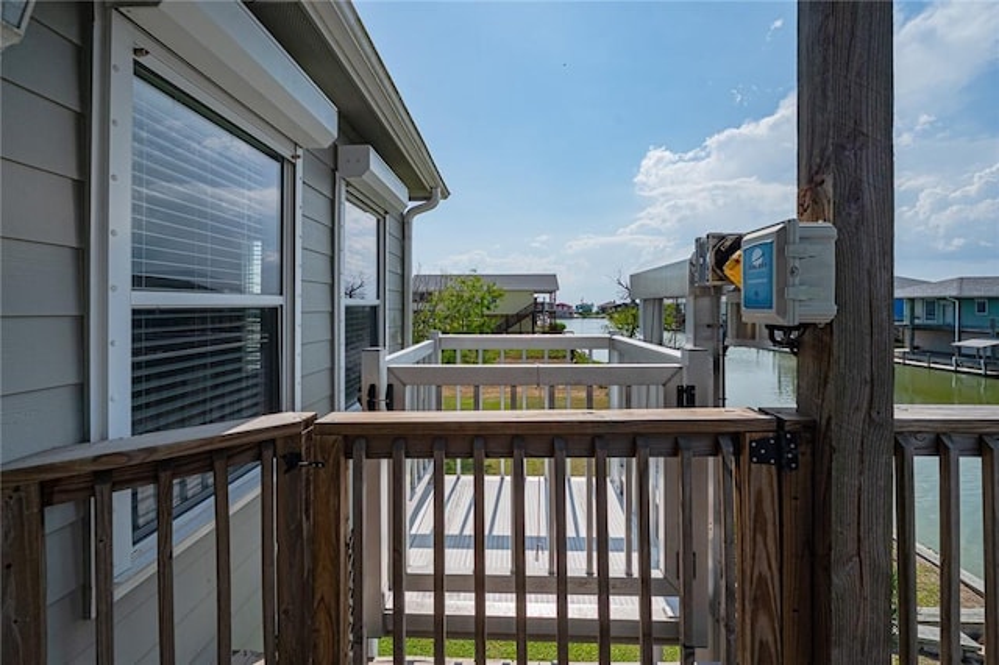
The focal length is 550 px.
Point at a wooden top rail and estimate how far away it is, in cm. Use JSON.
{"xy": [548, 428], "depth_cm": 142.8}
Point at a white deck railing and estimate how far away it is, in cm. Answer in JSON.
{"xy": [534, 375], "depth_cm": 198.4}
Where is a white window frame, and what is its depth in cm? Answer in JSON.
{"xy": [117, 259], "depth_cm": 146.1}
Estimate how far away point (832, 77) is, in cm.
130.4
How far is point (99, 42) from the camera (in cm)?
141.7
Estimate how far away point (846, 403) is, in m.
1.308
